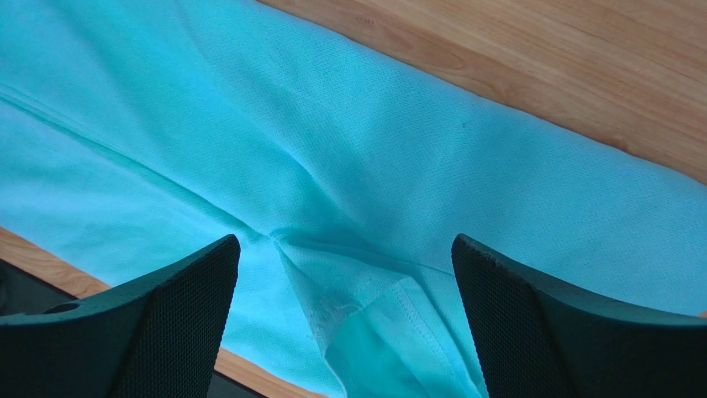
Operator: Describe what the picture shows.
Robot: A bright turquoise piece of fabric with folds lies on a light wood-grain surface, with two black gripper fingers reaching in from the bottom.
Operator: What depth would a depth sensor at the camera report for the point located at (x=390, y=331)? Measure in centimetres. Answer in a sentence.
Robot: The depth is 22.0 cm.
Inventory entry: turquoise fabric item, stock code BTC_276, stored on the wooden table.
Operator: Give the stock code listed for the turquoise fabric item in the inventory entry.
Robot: The stock code listed is BTC_276.
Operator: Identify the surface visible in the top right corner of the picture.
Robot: It is a light brown surface with a wood-grain pattern.
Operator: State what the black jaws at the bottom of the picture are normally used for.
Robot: They are normally used for gripping and holding objects.
